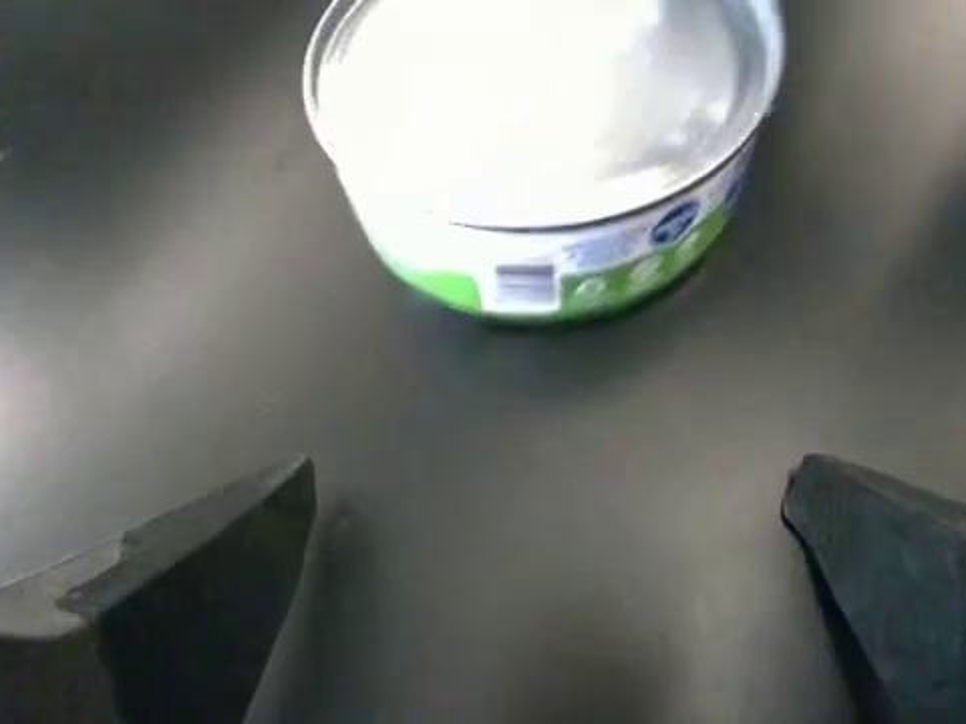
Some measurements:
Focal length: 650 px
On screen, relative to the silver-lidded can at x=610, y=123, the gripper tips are lower.
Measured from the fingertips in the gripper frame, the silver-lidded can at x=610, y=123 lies 6mm right, 57mm up and 8mm forward.
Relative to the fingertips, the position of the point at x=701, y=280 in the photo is higher.
